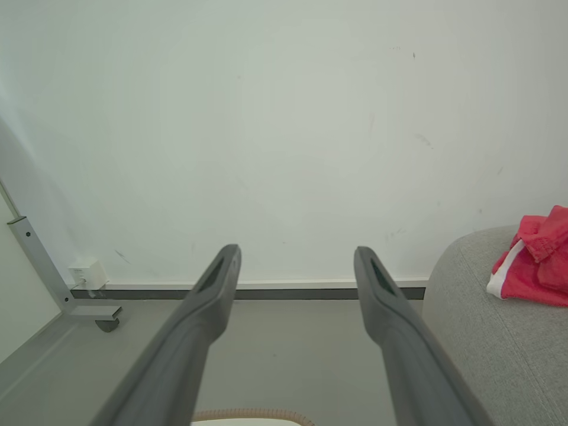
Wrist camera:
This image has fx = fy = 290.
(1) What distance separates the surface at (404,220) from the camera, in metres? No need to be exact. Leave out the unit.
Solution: 0.68
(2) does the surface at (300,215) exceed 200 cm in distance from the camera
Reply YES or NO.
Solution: NO
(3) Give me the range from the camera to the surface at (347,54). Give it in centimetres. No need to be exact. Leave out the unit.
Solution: 58
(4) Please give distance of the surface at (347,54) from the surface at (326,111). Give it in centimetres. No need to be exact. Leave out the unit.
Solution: 11
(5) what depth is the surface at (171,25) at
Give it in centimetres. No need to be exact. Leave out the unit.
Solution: 63
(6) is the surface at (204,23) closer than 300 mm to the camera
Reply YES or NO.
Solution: NO
